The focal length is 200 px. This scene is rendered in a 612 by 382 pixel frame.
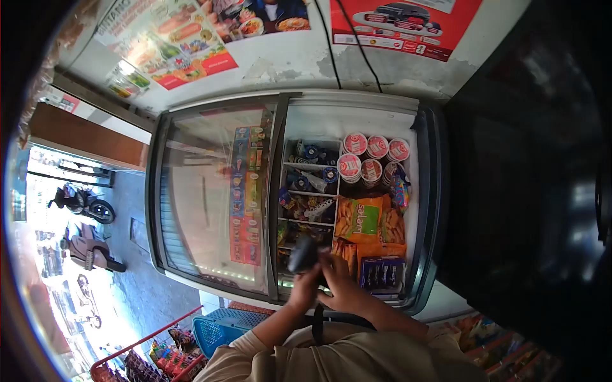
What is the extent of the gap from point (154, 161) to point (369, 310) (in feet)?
2.721

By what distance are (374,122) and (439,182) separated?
26.7 centimetres

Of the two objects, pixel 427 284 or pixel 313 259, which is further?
pixel 427 284

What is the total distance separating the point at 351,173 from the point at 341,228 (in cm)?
17.7

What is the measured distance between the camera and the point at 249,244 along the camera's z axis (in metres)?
0.517

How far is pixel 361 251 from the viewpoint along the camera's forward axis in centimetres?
58.2

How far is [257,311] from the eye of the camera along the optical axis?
81.8 centimetres

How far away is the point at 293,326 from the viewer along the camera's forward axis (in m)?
0.377

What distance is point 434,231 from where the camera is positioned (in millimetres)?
460

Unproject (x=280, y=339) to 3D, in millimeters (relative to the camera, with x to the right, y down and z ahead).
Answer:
(-68, 323, 351)

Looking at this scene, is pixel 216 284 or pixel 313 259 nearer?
pixel 313 259

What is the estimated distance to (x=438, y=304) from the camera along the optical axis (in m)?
1.031

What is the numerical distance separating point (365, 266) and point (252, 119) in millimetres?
771

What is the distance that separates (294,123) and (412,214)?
0.477 m

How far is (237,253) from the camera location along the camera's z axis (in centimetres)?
52.3

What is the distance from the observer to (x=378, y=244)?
1.908 feet

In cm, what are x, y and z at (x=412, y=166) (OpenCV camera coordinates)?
(31.3, -9.5, 54.7)

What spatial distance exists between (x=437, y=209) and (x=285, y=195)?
0.475 metres

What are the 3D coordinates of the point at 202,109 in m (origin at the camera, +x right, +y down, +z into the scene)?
(-0.430, -0.345, 0.637)

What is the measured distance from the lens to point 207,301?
133.6 cm

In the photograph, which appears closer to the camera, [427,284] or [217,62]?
[217,62]

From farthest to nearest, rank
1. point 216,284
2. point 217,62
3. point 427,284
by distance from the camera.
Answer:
point 216,284 → point 427,284 → point 217,62

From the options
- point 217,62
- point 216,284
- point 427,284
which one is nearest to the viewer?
point 217,62
